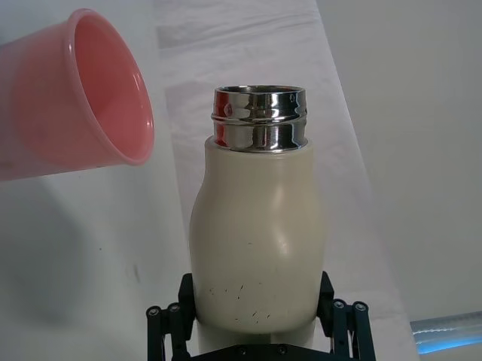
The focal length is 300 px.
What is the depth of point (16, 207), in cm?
16.3
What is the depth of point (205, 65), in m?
0.576
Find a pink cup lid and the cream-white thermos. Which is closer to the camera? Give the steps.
Pink cup lid: pixel (75, 98), depth ≈ 10.1 cm
Cream-white thermos: pixel (257, 242), depth ≈ 12.4 cm
Compare the depths: 10.1 < 12.4
Closer: pink cup lid
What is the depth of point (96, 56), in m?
0.144
